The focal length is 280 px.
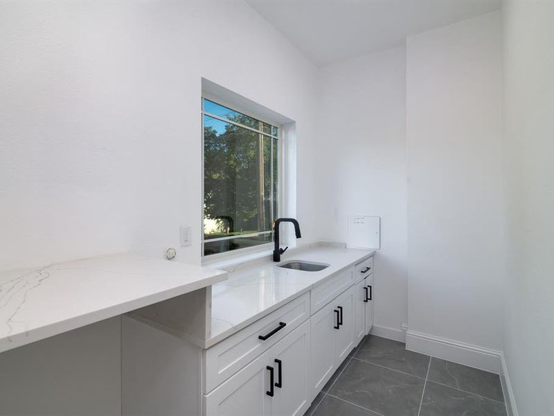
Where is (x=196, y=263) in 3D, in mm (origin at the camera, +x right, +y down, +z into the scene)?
(-480, 326, 1615)

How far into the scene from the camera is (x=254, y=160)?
2.45m

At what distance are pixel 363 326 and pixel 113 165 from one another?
2.40 metres

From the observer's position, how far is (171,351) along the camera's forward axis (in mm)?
1036

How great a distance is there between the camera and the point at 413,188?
2.59 m

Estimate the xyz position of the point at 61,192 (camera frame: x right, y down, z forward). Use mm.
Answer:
(-856, -62, 1061)

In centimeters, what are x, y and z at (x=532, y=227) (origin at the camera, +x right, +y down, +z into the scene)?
(111, 9, 124)

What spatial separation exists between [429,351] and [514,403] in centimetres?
81

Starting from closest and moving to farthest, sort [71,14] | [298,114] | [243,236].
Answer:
1. [71,14]
2. [243,236]
3. [298,114]

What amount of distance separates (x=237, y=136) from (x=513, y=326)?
224cm

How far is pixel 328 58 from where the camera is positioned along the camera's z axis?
2974 millimetres

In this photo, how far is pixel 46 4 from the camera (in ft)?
3.32

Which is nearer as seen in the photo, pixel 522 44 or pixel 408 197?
pixel 522 44

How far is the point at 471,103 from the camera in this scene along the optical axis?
2.36m

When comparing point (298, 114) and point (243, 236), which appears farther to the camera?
point (298, 114)

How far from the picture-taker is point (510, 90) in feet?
6.00

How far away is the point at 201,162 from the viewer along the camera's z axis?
166 cm

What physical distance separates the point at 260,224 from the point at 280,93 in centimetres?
119

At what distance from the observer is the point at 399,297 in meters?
2.74

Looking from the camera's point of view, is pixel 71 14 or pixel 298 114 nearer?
pixel 71 14

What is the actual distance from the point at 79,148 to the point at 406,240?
2.67 metres

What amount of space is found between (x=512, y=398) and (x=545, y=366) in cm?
103

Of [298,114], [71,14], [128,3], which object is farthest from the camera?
[298,114]
